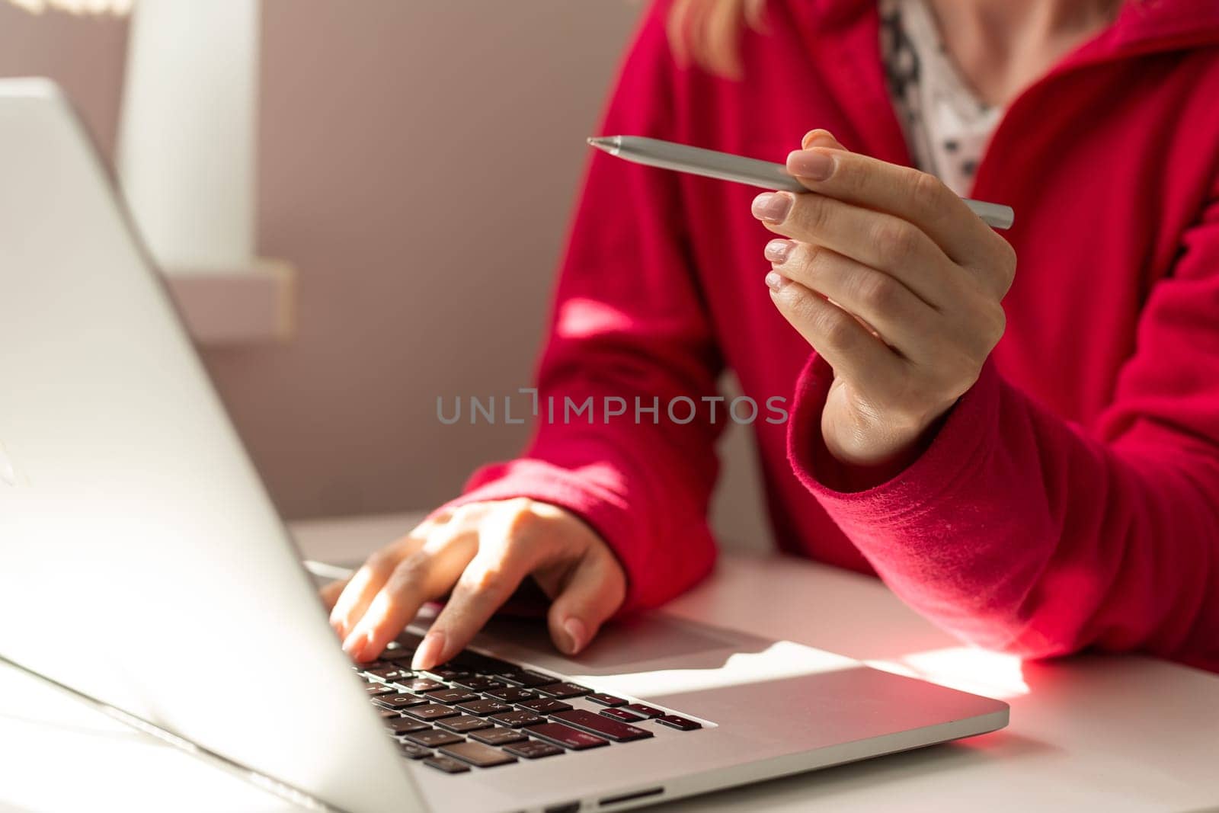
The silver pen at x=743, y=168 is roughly 0.8 cm across.
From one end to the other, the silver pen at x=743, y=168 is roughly 13.8 cm.
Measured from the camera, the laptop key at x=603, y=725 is 65.2 cm away.
